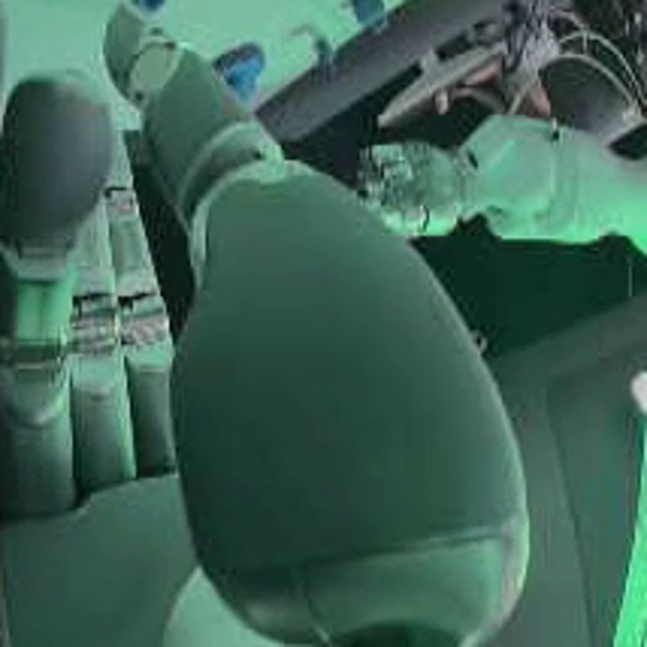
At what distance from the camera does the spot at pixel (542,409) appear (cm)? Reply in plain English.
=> The spot at pixel (542,409) is at a depth of 246 cm.
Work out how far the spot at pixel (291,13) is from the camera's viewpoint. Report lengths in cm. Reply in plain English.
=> The distance between the lens and the spot at pixel (291,13) is 24 cm.
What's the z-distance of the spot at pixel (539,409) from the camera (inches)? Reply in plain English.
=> In camera coordinates, the spot at pixel (539,409) has a depth of 98 in.
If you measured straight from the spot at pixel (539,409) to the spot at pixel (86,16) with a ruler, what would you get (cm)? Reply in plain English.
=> Between the spot at pixel (539,409) and the spot at pixel (86,16), the distance is 283 cm.
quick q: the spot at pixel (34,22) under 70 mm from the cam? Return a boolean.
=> False
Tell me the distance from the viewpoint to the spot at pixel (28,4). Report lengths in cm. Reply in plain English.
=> The camera is separated from the spot at pixel (28,4) by 9 cm.
